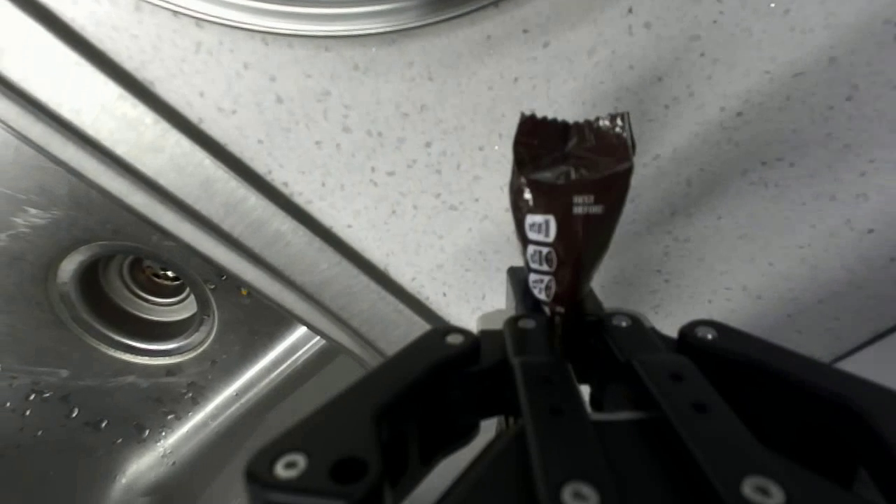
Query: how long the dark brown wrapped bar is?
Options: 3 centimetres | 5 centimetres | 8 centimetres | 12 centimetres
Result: 5 centimetres
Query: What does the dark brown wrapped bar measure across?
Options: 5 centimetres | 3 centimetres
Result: 3 centimetres
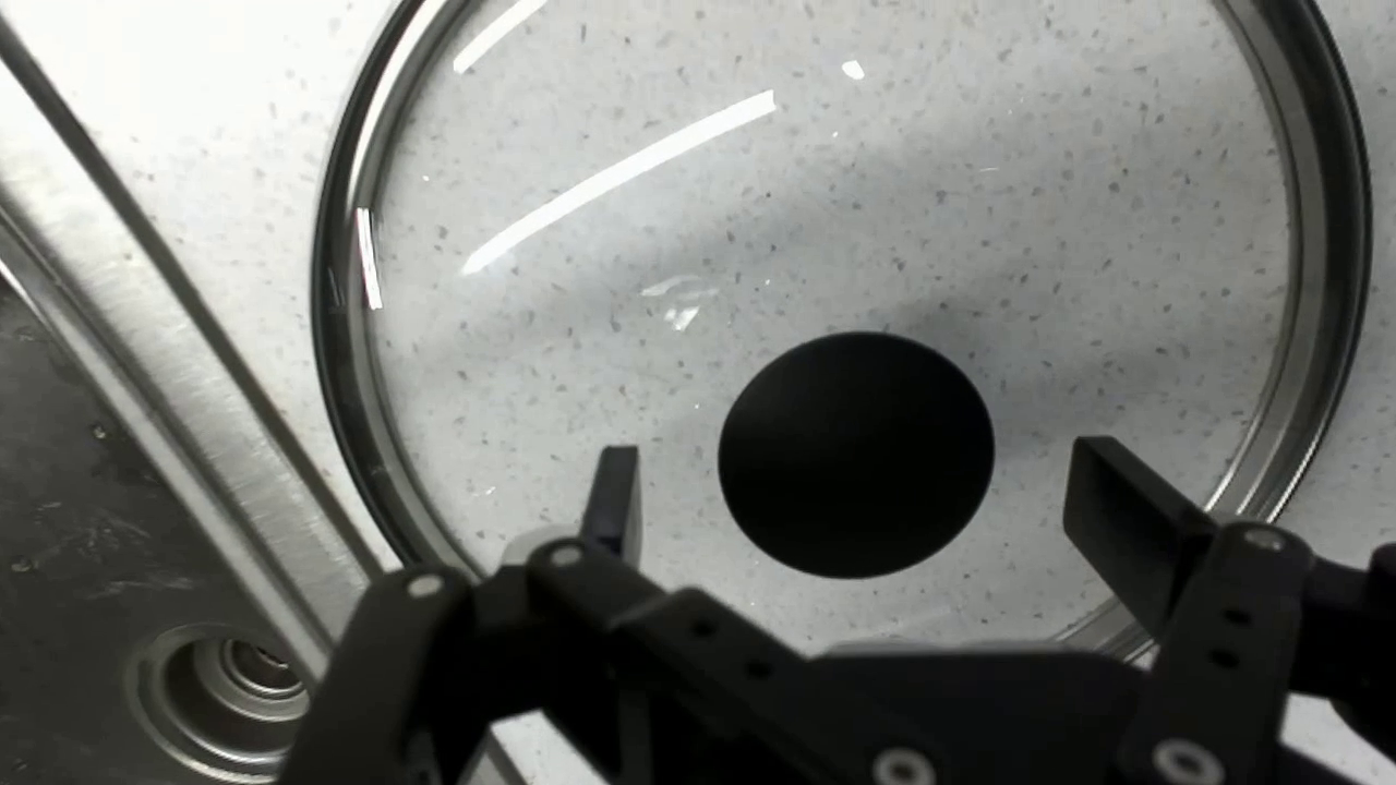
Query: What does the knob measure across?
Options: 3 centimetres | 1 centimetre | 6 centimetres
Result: 6 centimetres
